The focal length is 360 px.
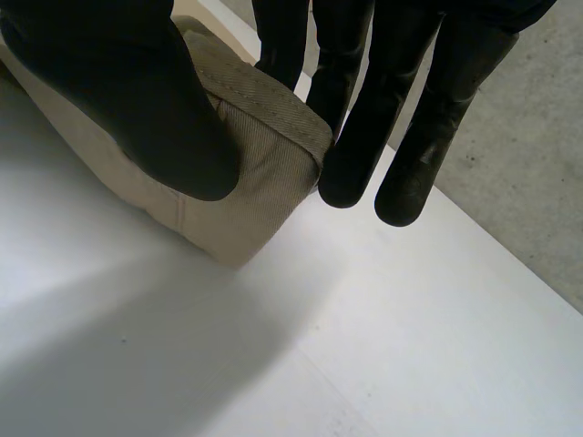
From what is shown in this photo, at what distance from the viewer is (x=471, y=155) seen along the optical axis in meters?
0.626

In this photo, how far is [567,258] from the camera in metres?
0.589

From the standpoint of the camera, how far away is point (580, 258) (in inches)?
22.83

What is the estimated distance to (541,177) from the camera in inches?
22.90

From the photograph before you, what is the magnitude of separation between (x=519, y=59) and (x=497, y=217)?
258 mm

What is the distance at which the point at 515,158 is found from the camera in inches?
23.38

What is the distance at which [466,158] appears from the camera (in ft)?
2.069

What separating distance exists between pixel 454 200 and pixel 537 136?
0.535ft

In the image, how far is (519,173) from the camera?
1.953ft

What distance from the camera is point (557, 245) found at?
0.593m

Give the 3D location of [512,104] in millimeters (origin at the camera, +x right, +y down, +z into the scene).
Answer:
(364, -181, 577)

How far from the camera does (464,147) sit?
2.063ft

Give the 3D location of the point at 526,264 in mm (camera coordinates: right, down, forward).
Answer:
(416, 85, 620)

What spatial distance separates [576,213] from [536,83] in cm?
21.7

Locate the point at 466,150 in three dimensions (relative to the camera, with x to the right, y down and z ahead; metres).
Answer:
(0.314, -0.114, 0.628)
